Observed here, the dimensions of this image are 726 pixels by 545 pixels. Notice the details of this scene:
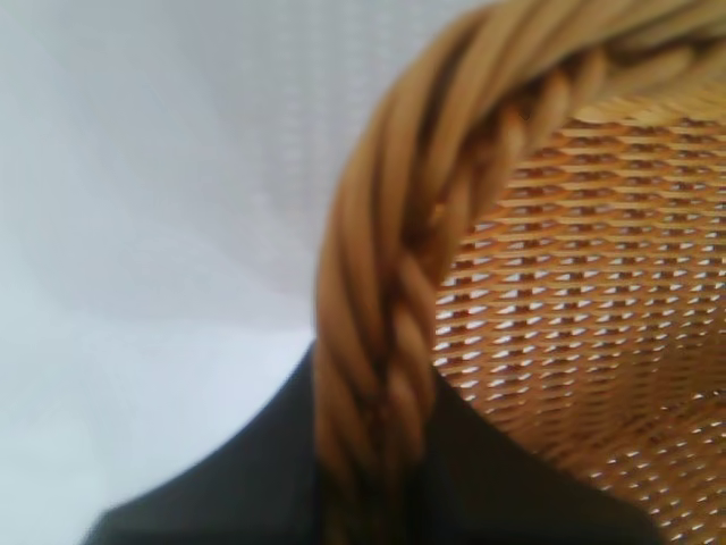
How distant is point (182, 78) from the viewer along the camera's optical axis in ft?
0.633

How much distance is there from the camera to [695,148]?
0.168 meters

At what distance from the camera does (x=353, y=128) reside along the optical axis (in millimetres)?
219

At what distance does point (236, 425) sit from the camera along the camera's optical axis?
24.2 centimetres

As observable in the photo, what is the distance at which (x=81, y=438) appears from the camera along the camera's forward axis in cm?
22.0

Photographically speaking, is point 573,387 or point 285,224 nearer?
point 573,387

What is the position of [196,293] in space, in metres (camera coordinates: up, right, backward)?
(-0.014, -0.064, -0.218)

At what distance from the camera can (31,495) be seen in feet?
0.721

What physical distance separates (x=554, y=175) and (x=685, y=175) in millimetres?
43

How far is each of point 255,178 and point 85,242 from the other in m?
0.061

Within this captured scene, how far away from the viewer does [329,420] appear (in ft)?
0.288

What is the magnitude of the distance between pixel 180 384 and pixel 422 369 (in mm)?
153

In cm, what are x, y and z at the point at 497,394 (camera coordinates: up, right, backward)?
(-4.1, 3.8, -17.7)

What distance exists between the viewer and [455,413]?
3.43 inches

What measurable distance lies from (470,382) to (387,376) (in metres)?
0.088

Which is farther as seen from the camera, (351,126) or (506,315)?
(351,126)

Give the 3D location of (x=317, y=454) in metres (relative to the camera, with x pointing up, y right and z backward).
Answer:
(-0.025, -0.007, -0.076)

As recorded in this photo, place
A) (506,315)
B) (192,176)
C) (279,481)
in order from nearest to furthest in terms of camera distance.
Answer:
(279,481) → (506,315) → (192,176)

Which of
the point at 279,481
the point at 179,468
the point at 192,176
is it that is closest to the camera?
the point at 279,481

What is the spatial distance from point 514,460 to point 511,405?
0.111 meters

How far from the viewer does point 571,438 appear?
0.622 ft

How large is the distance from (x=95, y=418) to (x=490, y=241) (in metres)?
0.160

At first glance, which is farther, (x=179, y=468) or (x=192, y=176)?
(x=179, y=468)
